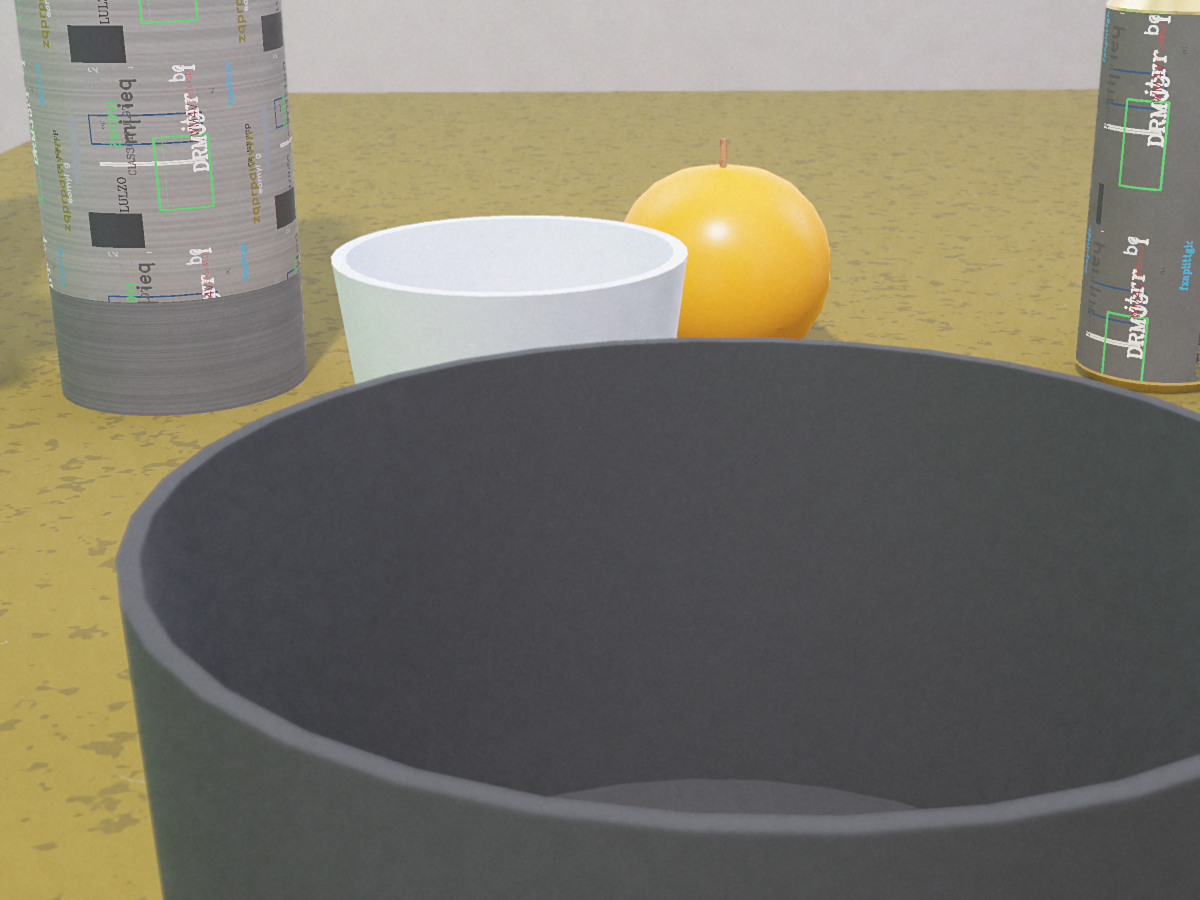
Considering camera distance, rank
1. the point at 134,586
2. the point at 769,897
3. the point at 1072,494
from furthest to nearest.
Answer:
the point at 1072,494
the point at 134,586
the point at 769,897

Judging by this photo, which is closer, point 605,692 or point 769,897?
point 769,897

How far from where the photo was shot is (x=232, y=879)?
0.191m

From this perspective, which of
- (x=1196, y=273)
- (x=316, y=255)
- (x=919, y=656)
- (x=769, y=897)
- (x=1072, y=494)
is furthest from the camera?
(x=316, y=255)

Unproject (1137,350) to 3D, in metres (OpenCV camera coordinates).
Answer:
(0.186, -0.034, 0.586)

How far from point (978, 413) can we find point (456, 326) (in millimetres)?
108

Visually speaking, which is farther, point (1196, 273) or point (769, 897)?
point (1196, 273)

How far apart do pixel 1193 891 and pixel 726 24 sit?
293.1cm

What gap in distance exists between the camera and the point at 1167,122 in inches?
22.01

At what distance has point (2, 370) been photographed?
63.4 cm

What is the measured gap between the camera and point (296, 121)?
121.5cm

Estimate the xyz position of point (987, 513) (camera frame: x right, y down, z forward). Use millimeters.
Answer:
(70, 12, 307)

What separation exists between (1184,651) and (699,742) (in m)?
0.101

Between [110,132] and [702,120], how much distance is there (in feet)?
2.302

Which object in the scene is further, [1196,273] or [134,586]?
[1196,273]

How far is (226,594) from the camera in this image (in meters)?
0.264

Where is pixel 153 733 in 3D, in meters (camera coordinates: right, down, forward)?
(-0.053, 0.034, 0.202)

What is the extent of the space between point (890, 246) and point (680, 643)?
51.5 cm

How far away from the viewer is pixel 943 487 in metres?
0.310

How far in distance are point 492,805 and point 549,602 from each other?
6.36 inches

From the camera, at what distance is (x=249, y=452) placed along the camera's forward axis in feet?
0.878

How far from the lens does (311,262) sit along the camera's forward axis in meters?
0.796

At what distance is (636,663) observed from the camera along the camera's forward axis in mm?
333
